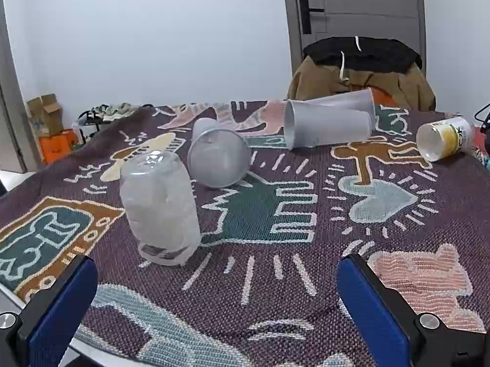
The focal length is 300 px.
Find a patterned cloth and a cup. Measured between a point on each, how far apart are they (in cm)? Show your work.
Patterned cloth: at (253, 311), depth ≈ 22.7 cm
Cup: at (220, 156), depth ≈ 40.4 cm
Gap across the image ≈ 13.9 cm
Depth gap = 40.4 - 22.7 = 17.7 cm
Distance = √(gap across the image² + depth gap²) = √(13.9² + 17.7²) = 22.5 cm
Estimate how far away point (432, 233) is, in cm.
25.2
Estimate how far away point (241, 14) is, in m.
1.69
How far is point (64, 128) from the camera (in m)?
2.57
